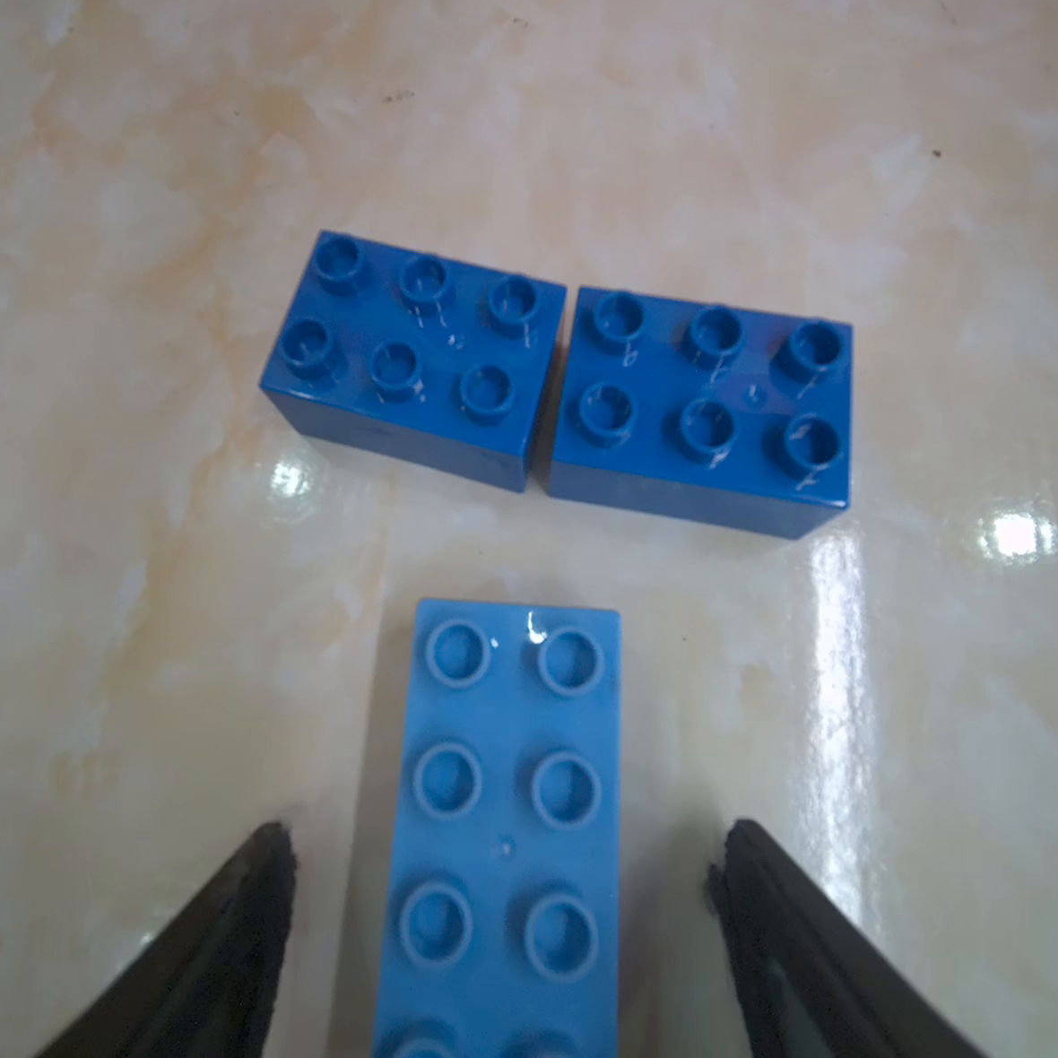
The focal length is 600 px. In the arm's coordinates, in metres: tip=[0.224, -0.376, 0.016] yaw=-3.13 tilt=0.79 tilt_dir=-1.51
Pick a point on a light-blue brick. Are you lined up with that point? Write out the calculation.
Light-blue brick: at (507, 822)
Going straight down, the gripper lands at: (513, 849)
Error right in the picture ≈ 0.000 m
Error up in the picture ≈ 0.006 m
Picture right, in the arm's axes = (cos(yaw), sin(yaw)) = (cos(-3.13), sin(-3.13)) = (-1.000, -0.012)
Picture up, in the arm's axes = (-sin(yaw), cos(yaw)) = (0.012, -1.000)
Move = error right * picture right + error up * picture up = 0.000 * (-1.000, -0.012) + 0.006 * (0.012, -1.000) = (0.000, -0.006) m
Target = tip + move = (0.224, -0.376) + (0.000, -0.006) = (0.224, -0.382) m
Length of the move = sqrt(0.000^2 + (-0.006)^2) = 0.006 m
Lined up (within 0.02 m)? 0.006 < 0.02, so yes
